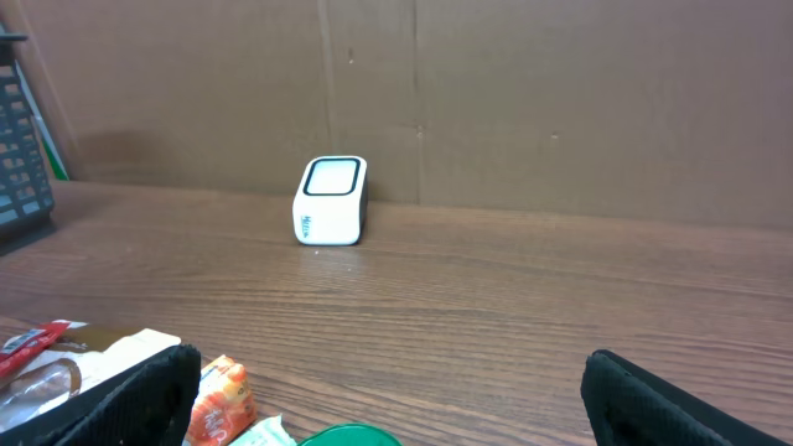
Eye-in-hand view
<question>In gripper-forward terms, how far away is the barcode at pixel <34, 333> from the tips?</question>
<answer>about 204 mm</answer>
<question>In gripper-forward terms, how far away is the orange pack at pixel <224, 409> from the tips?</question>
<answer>about 121 mm</answer>
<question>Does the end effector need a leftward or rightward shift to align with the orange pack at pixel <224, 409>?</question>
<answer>left</answer>
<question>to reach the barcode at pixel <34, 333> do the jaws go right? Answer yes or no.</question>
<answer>no</answer>
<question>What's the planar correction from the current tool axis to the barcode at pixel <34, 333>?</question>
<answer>318 mm left, then 165 mm down</answer>
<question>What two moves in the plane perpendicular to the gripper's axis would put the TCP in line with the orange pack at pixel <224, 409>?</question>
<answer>115 mm left, then 157 mm down</answer>
